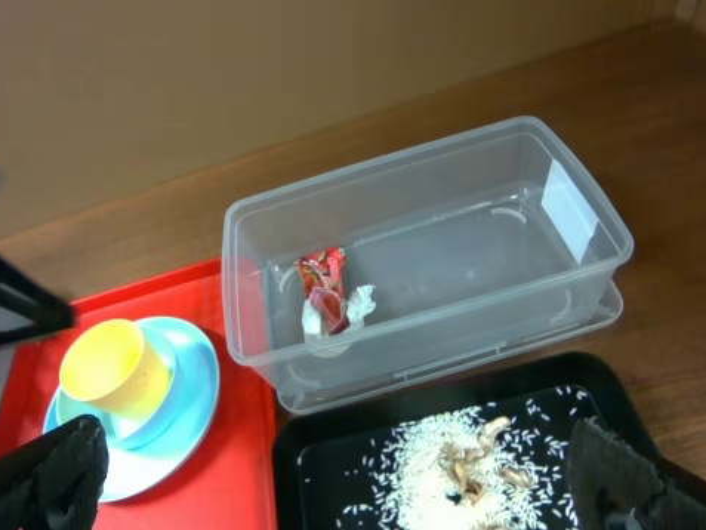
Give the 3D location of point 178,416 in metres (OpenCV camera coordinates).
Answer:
(-0.158, 0.137, 0.429)

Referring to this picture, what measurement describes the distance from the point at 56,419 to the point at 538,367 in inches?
17.90

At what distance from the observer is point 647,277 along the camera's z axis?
1.466 ft

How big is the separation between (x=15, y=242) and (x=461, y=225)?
62.7cm

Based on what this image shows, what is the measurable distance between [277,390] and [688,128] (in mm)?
533

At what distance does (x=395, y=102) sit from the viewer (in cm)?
68.5

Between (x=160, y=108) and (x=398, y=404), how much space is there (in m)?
0.474

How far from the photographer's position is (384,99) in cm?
67.7

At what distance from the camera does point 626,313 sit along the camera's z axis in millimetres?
430

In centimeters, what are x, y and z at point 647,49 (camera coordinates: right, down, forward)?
(39.2, -28.7, 64.7)

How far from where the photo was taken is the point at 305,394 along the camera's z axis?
0.433 metres

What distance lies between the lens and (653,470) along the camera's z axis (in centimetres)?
7.2

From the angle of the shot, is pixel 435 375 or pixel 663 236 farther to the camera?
pixel 663 236

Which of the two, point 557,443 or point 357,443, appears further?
point 357,443

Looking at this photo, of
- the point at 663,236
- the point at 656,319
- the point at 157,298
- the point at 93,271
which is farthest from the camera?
the point at 93,271

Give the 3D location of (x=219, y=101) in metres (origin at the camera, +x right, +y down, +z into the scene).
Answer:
(-0.174, -0.214, 0.620)

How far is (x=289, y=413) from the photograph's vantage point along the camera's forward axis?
17.01 inches

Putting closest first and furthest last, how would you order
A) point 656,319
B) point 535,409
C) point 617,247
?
point 617,247
point 535,409
point 656,319

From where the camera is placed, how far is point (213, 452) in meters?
0.425

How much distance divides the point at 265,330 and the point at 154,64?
0.357 meters

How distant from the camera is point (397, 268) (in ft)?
1.649

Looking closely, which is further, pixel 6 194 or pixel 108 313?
pixel 6 194

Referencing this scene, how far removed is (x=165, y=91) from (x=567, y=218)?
489 mm
